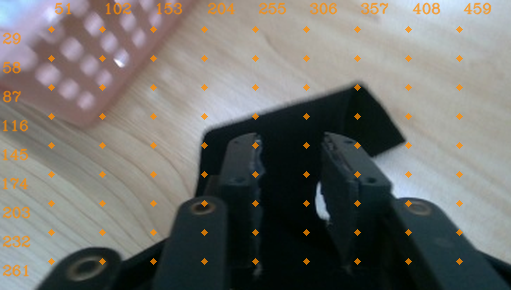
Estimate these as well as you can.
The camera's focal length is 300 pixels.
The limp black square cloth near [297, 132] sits 17.9 centimetres from the camera.
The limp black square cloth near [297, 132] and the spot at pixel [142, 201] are 9.7 centimetres apart.
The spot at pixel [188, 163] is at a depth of 17.8 centimetres.
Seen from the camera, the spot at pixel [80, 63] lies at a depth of 14.5 centimetres.
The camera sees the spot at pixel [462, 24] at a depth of 19.3 centimetres.
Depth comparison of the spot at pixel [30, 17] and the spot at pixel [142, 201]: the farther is the spot at pixel [142, 201].
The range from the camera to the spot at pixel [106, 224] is 17.1 centimetres.
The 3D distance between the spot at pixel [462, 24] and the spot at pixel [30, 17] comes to 23.4 centimetres.
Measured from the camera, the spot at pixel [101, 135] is 18.3 centimetres away.
